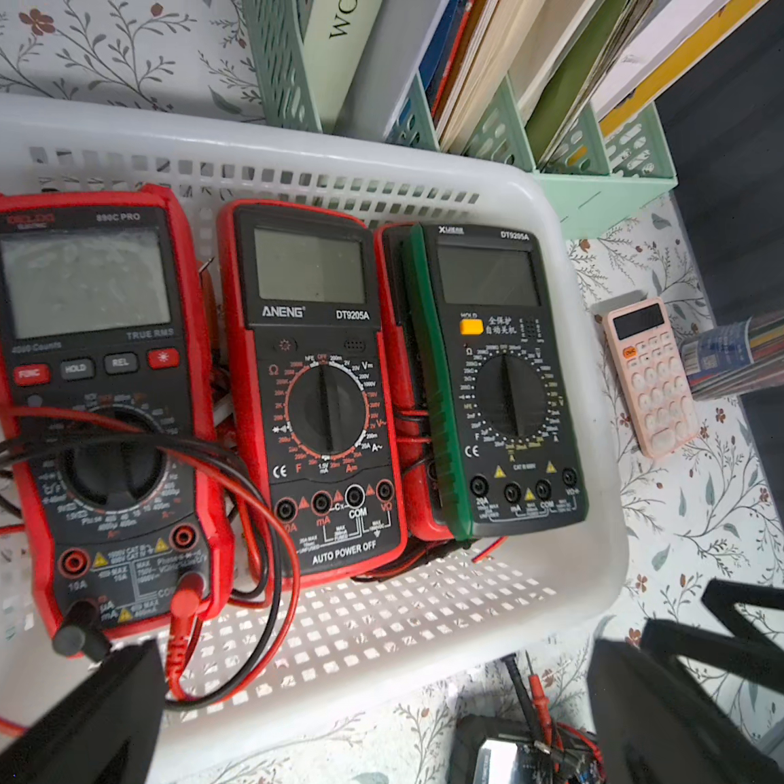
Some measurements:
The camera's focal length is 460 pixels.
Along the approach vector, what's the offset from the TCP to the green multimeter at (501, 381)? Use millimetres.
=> About 169 millimetres.
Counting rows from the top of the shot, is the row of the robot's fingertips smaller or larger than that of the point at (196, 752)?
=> Smaller.
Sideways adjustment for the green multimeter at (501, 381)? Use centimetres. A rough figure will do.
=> 7 centimetres right.
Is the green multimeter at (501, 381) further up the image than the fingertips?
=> Yes.
